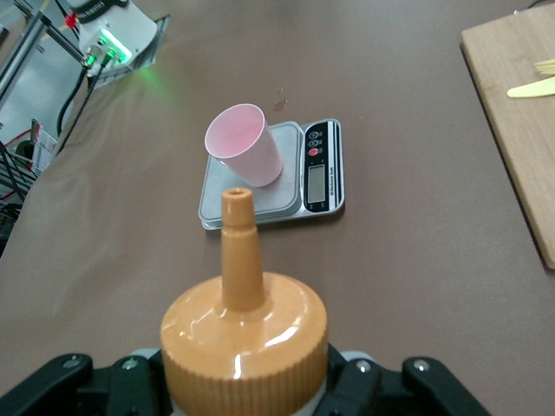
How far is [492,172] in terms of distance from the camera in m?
0.363

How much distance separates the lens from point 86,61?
81.4 centimetres

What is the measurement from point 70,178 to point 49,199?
6.1 centimetres

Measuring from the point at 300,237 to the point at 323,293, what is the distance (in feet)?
0.256

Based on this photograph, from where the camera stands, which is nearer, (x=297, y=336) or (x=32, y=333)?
(x=297, y=336)

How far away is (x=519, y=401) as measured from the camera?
10.67 inches

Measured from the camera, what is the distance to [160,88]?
72.6cm

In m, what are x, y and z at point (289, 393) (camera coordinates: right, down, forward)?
(0.003, 0.050, 0.091)

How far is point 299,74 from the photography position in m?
0.565

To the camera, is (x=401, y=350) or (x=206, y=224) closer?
(x=401, y=350)

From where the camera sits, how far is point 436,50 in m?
0.471

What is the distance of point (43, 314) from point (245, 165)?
17.53 inches

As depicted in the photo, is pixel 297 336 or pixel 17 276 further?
pixel 17 276

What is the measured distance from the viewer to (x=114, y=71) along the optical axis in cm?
84.1

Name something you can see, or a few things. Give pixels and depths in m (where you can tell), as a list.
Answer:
- scale (299,202): 0.415 m
- pink cup (244,143)

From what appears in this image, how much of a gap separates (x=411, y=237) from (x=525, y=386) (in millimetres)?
159

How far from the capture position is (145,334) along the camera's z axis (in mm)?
447

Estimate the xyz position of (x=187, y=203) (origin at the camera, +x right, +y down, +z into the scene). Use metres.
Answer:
(-0.145, -0.010, 0.530)
